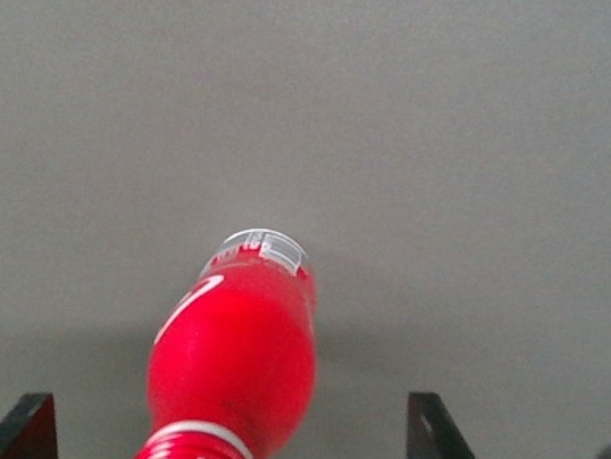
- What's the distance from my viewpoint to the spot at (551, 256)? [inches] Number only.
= 11.8
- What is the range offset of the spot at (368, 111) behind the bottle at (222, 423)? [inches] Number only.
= 6.1
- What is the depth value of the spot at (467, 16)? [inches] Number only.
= 11.0
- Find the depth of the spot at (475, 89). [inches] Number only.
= 11.2
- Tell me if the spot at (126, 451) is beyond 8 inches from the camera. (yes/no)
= yes
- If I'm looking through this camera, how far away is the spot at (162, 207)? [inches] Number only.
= 11.5
